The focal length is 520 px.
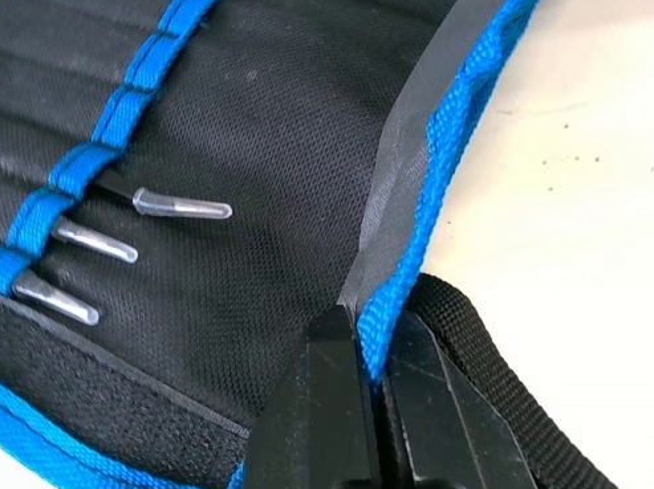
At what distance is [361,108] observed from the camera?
13.4 centimetres

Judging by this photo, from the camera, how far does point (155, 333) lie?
0.109m

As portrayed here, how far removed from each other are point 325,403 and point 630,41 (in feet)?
0.451

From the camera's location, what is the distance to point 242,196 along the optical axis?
0.129m

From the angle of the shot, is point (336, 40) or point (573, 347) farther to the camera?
point (336, 40)

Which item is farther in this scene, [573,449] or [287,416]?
[573,449]

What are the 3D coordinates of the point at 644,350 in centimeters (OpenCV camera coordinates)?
(6.5, 2.2, 10.8)

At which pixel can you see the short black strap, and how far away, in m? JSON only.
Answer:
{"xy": [519, 407], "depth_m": 0.095}

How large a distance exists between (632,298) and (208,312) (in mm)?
91

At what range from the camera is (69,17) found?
0.526 ft

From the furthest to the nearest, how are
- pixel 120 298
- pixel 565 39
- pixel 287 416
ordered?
pixel 565 39 > pixel 120 298 > pixel 287 416

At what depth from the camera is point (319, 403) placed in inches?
2.53

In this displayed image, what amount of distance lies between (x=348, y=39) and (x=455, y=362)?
0.096m

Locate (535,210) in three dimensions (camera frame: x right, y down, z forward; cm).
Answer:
(4.9, -0.8, 12.5)

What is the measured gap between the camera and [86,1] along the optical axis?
0.162 m

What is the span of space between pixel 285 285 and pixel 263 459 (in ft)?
0.196

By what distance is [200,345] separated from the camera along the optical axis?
0.352 feet

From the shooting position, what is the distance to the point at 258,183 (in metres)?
0.130
